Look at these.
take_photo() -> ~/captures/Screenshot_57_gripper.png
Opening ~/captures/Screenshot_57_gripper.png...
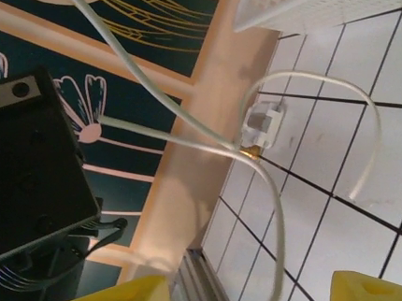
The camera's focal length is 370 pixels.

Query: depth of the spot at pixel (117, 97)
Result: about 68.2 cm
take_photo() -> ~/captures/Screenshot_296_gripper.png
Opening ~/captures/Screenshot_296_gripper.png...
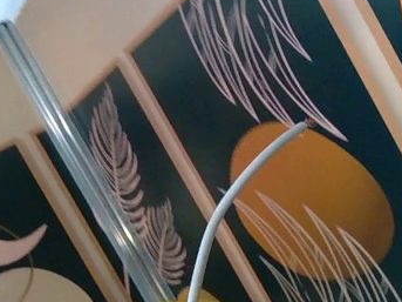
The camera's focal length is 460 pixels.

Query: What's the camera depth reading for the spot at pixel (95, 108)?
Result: about 82.6 cm
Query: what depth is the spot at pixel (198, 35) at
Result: about 60.0 cm
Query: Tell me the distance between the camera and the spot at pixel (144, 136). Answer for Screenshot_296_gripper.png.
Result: about 76.6 cm
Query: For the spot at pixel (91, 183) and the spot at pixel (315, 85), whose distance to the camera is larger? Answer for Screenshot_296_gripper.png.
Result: the spot at pixel (91, 183)
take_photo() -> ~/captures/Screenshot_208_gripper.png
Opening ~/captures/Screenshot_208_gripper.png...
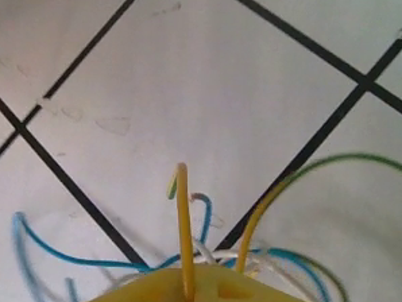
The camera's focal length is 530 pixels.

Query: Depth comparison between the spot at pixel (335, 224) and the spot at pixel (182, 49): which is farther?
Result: the spot at pixel (182, 49)
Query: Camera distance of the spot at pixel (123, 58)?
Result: about 21.7 cm
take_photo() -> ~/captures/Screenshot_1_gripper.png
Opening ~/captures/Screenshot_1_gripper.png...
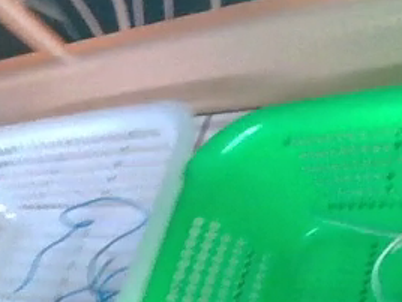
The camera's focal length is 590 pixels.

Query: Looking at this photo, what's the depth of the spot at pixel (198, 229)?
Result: about 36.9 cm
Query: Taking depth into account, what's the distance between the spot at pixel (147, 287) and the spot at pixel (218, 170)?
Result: about 8.4 cm
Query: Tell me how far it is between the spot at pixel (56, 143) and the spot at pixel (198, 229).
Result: about 19.0 cm
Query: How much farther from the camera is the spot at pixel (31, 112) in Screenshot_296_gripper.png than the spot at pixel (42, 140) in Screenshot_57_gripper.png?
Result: 75.1 cm
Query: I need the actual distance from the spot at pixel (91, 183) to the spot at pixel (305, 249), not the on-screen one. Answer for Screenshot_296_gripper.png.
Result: about 44.9 cm
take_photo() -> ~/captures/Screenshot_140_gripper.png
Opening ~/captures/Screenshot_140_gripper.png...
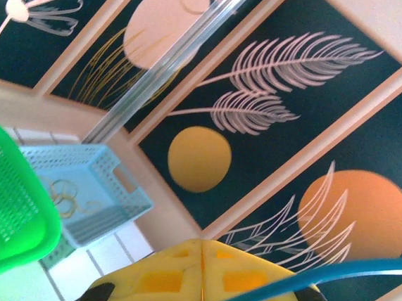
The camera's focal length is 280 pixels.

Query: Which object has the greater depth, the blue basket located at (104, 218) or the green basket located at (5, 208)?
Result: the blue basket
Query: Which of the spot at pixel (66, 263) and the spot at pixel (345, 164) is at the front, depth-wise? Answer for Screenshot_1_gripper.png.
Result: the spot at pixel (345, 164)
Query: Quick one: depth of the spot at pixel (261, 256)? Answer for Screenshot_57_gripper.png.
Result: about 46.4 cm
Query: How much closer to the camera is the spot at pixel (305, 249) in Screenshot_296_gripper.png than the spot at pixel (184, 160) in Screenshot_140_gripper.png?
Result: 13.3 cm
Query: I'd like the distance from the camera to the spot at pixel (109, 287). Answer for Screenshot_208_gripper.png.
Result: about 19.6 cm
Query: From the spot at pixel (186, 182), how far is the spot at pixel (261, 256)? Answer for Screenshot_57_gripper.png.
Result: about 29.8 cm
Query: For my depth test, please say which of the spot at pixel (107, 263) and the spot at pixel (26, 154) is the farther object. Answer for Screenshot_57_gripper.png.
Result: the spot at pixel (107, 263)
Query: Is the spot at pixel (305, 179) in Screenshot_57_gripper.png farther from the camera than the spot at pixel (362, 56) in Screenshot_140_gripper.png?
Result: no
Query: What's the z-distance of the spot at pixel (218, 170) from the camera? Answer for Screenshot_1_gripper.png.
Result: about 37.3 cm
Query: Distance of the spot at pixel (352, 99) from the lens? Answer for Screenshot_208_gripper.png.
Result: about 18.3 cm
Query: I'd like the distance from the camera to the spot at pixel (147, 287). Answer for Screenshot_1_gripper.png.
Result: about 34.0 cm
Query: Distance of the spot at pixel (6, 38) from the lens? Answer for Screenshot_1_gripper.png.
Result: about 58.7 cm
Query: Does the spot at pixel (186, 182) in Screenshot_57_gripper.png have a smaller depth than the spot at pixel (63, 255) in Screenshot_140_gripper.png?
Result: no
